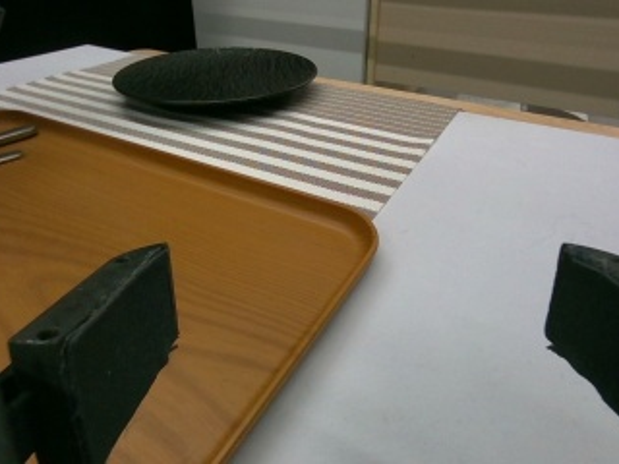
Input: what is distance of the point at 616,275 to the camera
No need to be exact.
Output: Close to 8 centimetres.
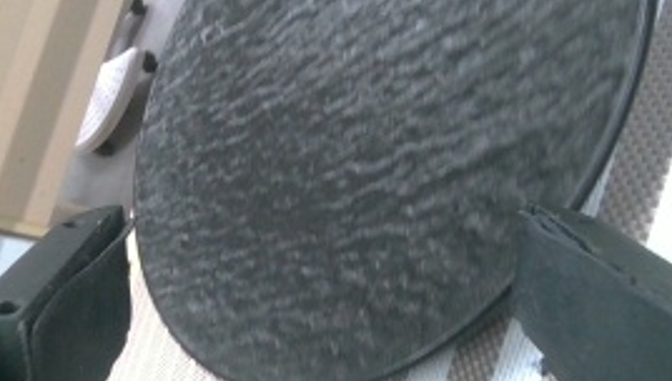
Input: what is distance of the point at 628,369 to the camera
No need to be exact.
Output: Close to 7 centimetres.
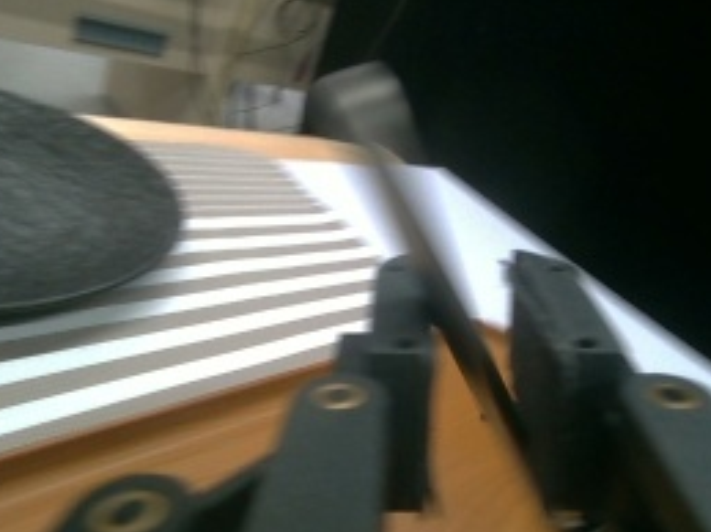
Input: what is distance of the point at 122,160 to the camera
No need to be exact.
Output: Close to 36 centimetres.
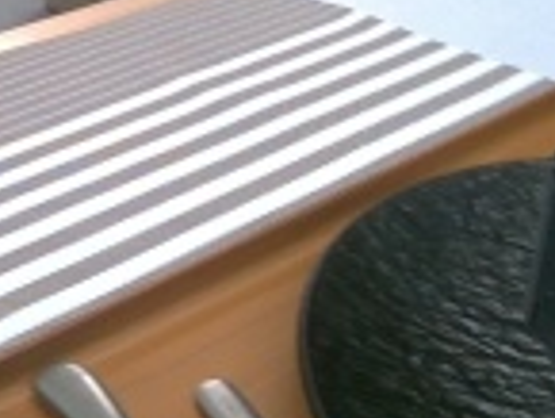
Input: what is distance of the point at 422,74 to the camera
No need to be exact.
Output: Close to 45 centimetres.
